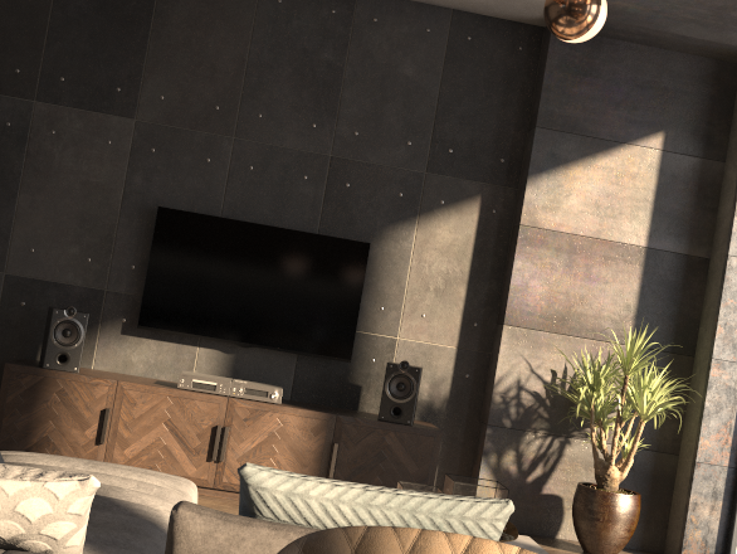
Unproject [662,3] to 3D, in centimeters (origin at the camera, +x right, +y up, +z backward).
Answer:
(156, 145, -590)

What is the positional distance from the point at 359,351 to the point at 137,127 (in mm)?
1865

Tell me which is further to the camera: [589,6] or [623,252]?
[623,252]

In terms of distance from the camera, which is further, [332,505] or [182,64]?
[182,64]

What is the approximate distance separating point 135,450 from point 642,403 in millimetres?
2760

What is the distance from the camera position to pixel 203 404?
6.07 meters

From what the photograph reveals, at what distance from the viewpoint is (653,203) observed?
6.68 m

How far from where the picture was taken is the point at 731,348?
636 centimetres

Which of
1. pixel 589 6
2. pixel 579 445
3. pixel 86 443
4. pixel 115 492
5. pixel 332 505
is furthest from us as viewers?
pixel 579 445

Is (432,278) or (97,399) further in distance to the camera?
(432,278)

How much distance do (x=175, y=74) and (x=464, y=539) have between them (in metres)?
5.65

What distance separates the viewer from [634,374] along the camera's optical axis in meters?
6.02

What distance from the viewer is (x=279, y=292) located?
657 cm

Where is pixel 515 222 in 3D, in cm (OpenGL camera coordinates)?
(89, 33, -675)

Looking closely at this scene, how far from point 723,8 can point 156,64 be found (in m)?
3.22

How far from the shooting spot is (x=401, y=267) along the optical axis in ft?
22.1

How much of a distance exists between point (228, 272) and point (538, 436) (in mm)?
2080

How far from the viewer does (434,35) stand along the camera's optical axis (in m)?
6.78

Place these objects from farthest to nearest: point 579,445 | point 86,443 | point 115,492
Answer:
point 579,445, point 86,443, point 115,492

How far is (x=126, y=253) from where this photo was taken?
6576 mm

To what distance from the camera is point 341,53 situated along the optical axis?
6728 mm

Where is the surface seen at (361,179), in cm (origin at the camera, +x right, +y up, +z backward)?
(-4, 59, -672)

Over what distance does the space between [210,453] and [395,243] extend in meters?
1.69
